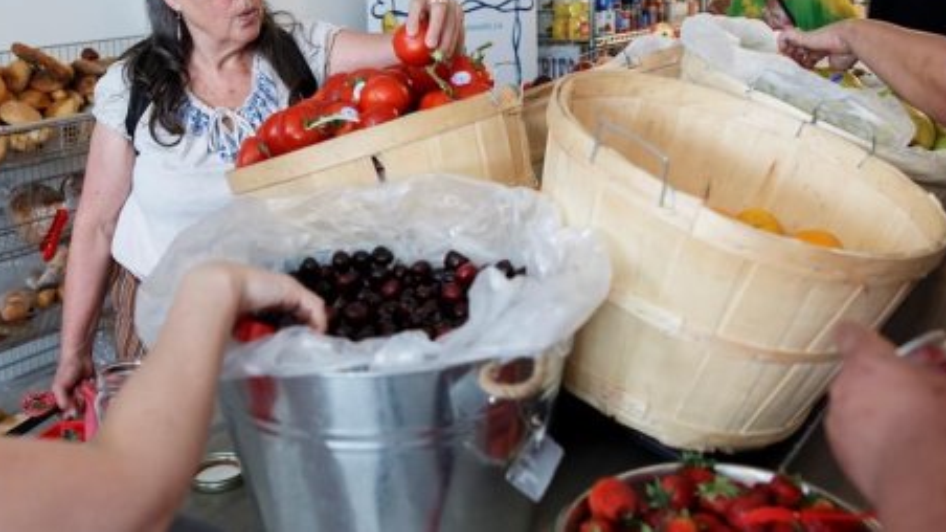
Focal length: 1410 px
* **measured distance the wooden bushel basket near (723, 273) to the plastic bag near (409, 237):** 0.37 metres
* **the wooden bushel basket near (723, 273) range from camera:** 1.24 metres
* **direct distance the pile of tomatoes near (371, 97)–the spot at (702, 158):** 0.38 metres
